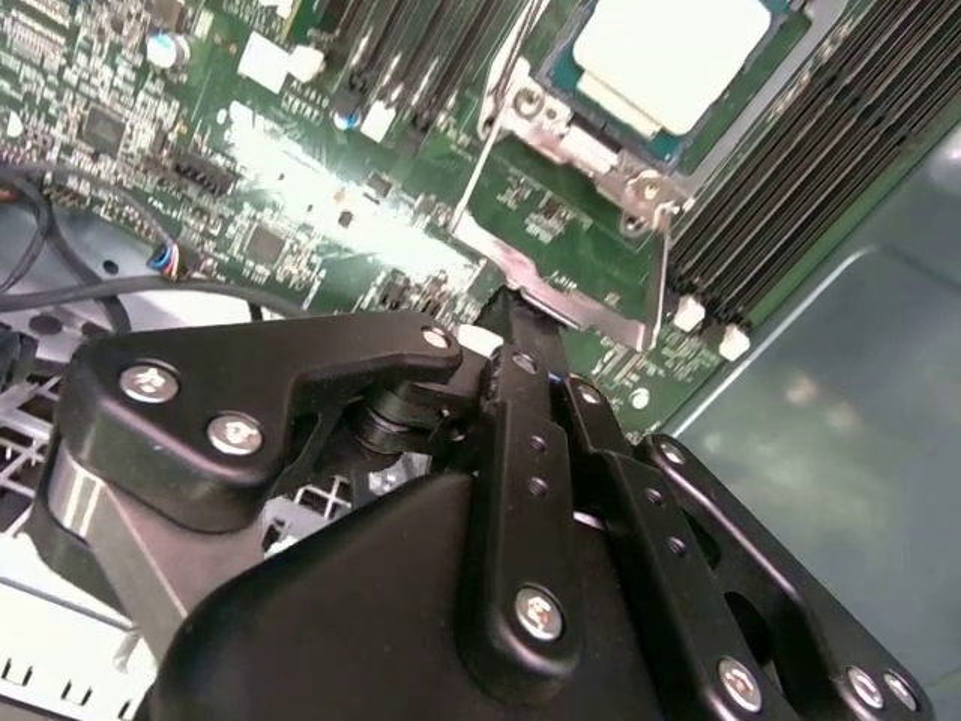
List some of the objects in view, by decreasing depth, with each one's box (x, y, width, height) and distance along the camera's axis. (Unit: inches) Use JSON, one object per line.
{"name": "black ram slot", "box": [673, 0, 232, 272], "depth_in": 7.7}
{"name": "green motherboard", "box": [0, 0, 815, 433], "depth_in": 7.2}
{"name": "black ram slot", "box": [694, 14, 249, 283], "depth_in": 7.1}
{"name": "black ram slot", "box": [404, 0, 104, 153], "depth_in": 7.0}
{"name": "black ram slot", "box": [707, 33, 251, 266], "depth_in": 6.9}
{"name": "black ram slot", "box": [386, 0, 72, 105], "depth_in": 6.8}
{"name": "black ram slot", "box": [333, 0, 83, 117], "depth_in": 6.7}

